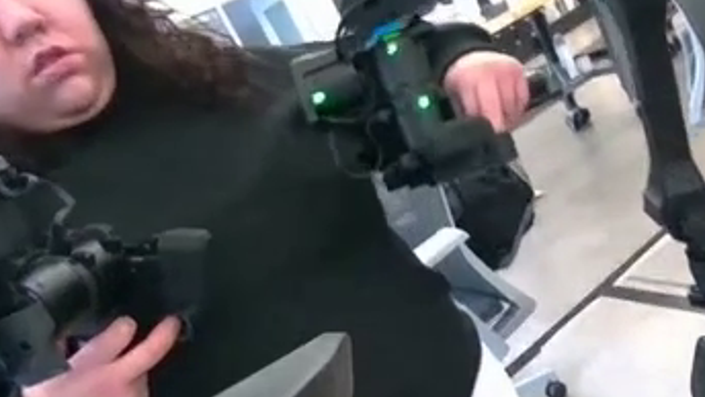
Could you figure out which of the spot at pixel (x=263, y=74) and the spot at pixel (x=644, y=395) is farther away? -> the spot at pixel (x=644, y=395)
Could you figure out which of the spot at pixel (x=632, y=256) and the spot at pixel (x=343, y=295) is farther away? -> the spot at pixel (x=632, y=256)
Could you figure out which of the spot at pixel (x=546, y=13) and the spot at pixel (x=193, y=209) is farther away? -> the spot at pixel (x=546, y=13)
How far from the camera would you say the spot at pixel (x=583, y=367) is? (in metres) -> 2.11 m
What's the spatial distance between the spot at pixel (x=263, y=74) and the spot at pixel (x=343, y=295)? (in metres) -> 0.21 m
